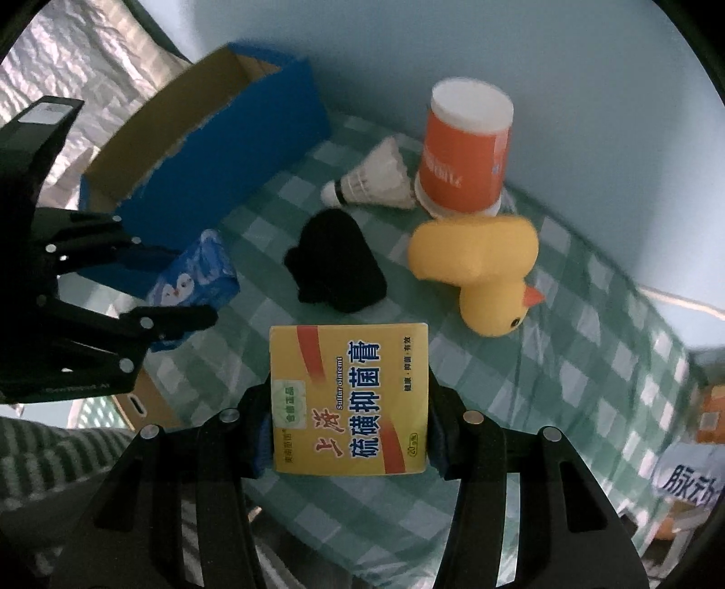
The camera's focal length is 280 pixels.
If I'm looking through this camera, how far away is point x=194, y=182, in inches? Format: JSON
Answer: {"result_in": 10.4}
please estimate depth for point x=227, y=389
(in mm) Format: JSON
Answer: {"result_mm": 261}
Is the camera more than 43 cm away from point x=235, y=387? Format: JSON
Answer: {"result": false}
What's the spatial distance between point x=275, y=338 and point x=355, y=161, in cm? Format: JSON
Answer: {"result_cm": 32.9}
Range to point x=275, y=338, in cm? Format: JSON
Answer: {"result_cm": 8.9}
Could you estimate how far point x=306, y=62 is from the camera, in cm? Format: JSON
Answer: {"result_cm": 23.6}
